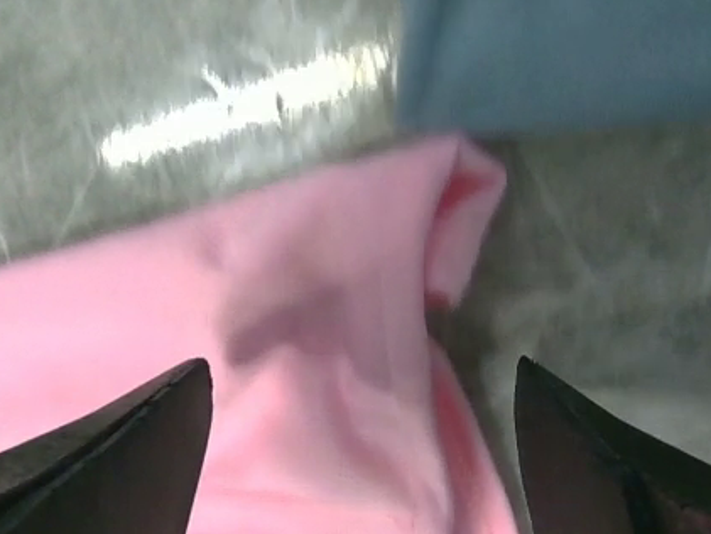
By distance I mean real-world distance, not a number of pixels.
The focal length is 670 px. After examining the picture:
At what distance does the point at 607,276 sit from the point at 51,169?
13.7 centimetres

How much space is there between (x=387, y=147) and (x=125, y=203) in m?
0.069

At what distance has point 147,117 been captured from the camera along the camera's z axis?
0.158 m

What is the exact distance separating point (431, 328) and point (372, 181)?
0.124 ft

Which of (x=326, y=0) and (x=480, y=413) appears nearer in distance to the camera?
(x=326, y=0)

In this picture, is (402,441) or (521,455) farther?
(402,441)

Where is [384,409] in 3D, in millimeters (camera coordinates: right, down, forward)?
(7, 35, 161)

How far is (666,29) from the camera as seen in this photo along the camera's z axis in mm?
102

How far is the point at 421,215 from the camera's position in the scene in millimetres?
142

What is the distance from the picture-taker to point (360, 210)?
14.6cm

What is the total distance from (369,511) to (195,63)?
0.118 metres

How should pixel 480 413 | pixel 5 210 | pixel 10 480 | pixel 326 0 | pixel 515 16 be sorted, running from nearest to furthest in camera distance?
1. pixel 10 480
2. pixel 515 16
3. pixel 326 0
4. pixel 480 413
5. pixel 5 210

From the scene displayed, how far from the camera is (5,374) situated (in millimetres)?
204

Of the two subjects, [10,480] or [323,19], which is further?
[323,19]

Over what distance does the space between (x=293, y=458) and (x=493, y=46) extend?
11.3 centimetres

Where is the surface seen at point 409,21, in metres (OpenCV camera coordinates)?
(0.010, -0.043, 0.118)

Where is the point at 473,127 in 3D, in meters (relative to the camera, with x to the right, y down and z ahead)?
(0.021, -0.025, 0.120)

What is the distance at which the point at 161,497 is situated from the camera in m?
0.115

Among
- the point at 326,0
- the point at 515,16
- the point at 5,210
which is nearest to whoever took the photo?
the point at 515,16

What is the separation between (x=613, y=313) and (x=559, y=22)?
0.064 metres

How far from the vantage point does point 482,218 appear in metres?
0.141

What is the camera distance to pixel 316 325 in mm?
160

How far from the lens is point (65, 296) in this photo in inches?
7.27
